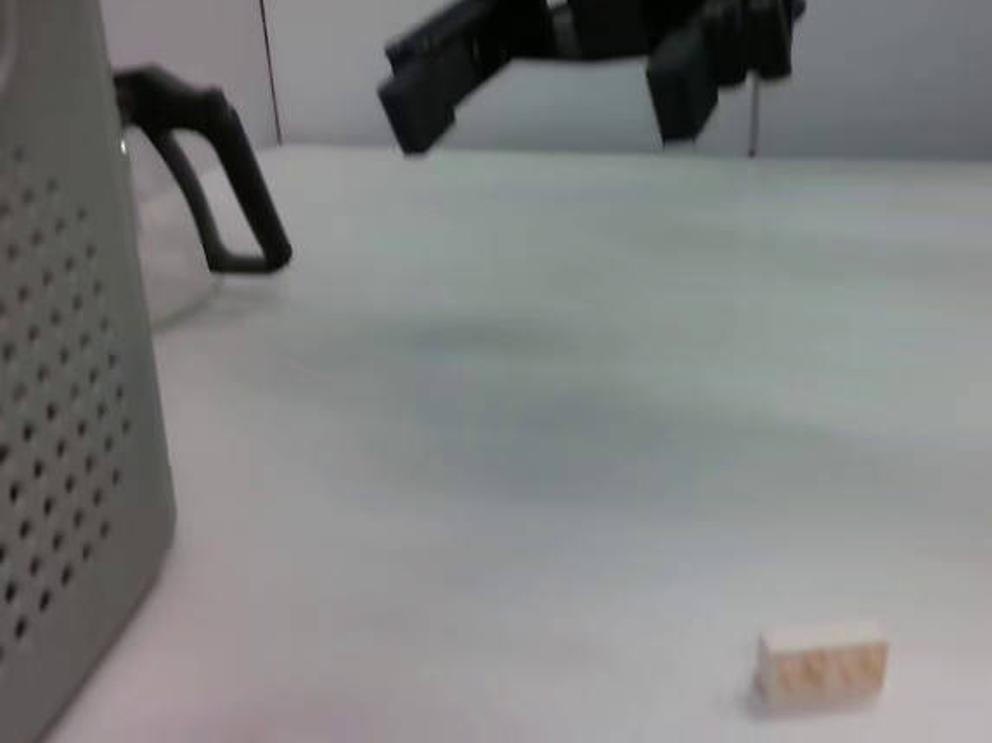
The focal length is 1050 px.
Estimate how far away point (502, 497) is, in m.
0.361
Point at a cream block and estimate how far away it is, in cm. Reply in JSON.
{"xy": [823, 667], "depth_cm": 26.9}
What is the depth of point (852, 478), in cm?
36.9
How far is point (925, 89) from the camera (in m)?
0.785
